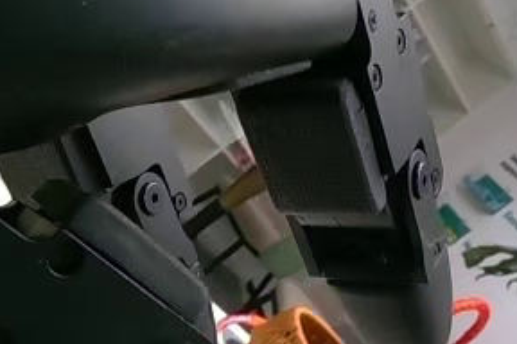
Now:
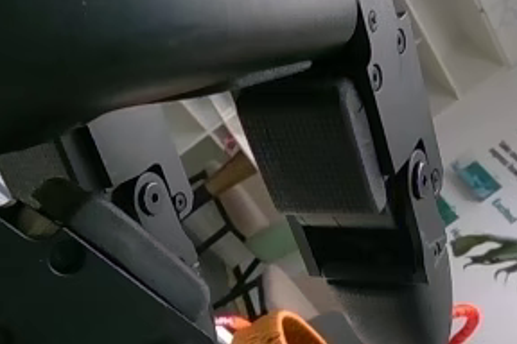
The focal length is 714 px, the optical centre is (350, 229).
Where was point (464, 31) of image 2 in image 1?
[473, 46]
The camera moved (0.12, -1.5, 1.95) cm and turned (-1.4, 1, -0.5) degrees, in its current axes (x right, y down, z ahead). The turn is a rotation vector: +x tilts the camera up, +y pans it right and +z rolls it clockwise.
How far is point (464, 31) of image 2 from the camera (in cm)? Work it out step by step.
In image 1: (473, 46)
Lens distortion: small
Without the rotation = (473, 46) rotated by (1.4, -1, 0.5) degrees = (463, 29)
Parallax in y = 29 − 31 = -2 px, too small to triangulate
Estimated depth ≈ 445.4 cm
